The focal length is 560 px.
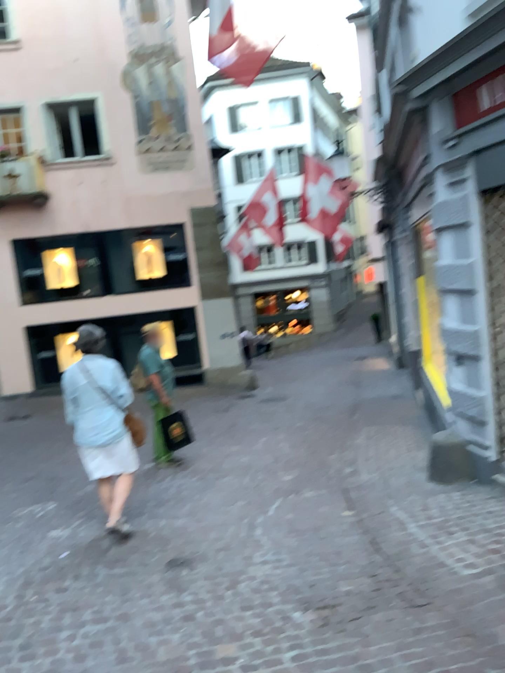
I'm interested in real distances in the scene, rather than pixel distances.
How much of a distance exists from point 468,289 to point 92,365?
10.1ft

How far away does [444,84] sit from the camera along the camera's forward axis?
161 inches

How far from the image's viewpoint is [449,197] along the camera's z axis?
14.9 ft

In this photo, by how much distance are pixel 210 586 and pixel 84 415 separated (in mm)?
1627

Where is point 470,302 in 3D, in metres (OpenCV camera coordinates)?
(1.79, -0.22, 4.57)

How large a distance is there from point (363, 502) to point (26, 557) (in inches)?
101

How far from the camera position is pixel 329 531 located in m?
3.84

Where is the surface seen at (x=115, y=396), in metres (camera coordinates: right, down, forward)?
(-1.05, 0.52, 4.34)

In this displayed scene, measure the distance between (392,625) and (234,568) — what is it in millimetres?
1127

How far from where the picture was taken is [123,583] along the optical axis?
344 cm

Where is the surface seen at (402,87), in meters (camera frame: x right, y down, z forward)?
(1.22, -1.95, 4.51)

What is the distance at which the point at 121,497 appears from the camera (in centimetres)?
429

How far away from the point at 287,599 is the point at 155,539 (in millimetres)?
1410

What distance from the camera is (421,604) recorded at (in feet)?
9.25

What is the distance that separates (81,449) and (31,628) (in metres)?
1.42

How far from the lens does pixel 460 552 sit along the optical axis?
3406mm

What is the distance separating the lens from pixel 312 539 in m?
3.74

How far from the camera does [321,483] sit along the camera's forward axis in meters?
4.64
